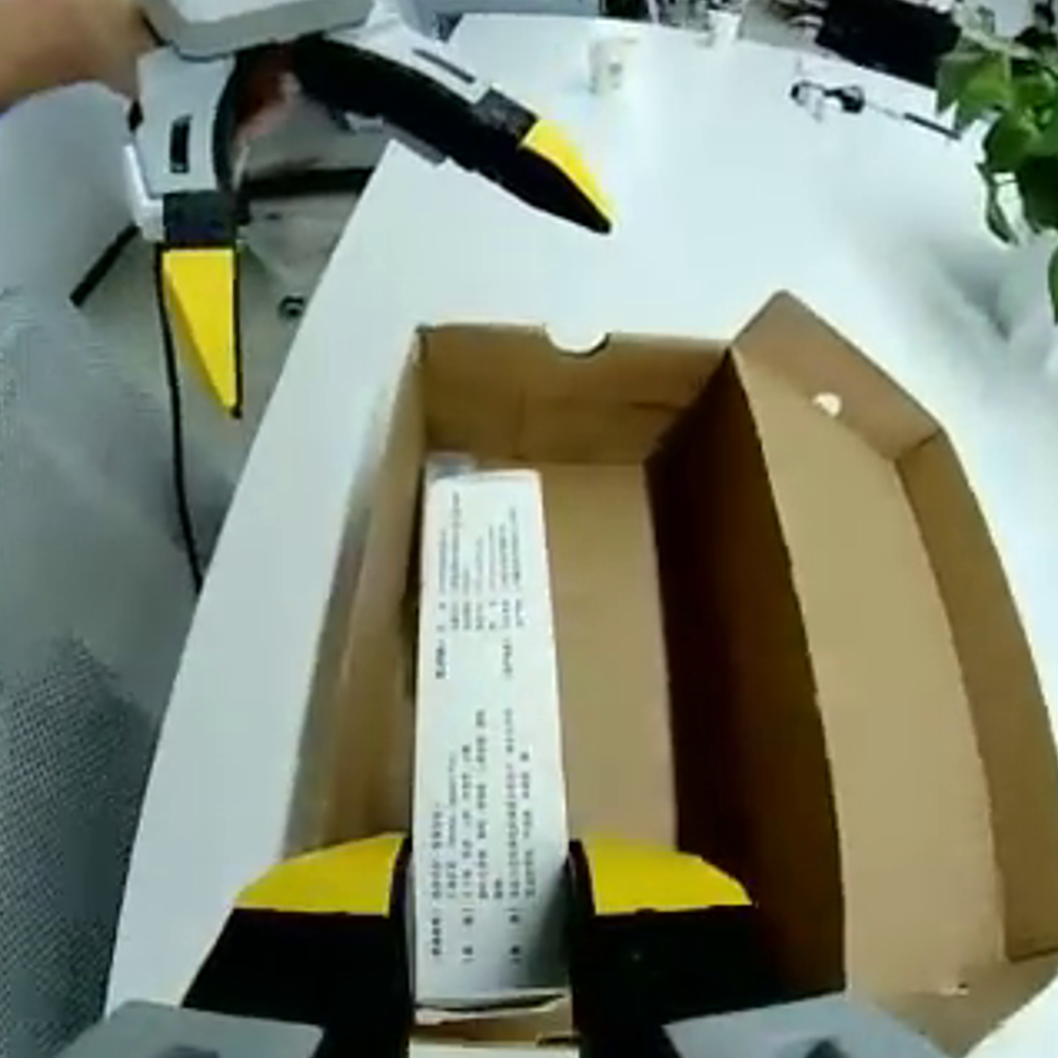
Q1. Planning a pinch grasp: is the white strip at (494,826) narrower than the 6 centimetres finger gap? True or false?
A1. True.

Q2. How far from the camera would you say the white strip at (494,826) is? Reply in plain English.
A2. The depth is 11 centimetres.

